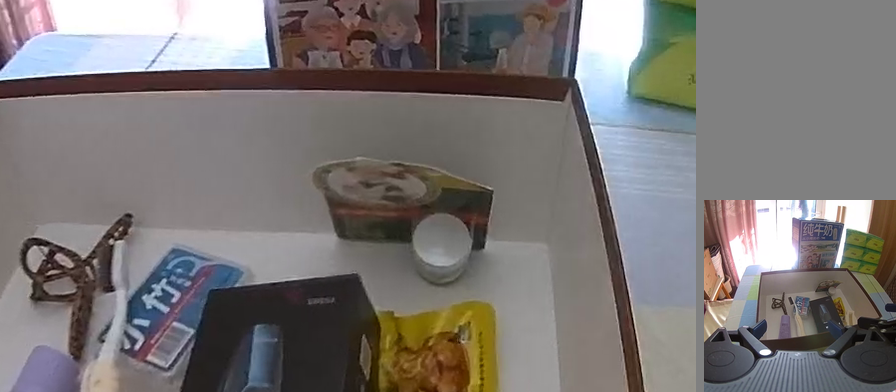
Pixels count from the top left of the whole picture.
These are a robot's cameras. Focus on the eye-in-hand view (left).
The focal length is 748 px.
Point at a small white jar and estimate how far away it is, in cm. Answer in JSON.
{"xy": [445, 250], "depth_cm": 39.4}
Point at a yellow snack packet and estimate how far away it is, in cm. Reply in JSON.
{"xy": [435, 375], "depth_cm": 35.6}
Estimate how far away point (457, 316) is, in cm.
37.2
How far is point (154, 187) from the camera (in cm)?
45.2
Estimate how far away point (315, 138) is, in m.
0.406
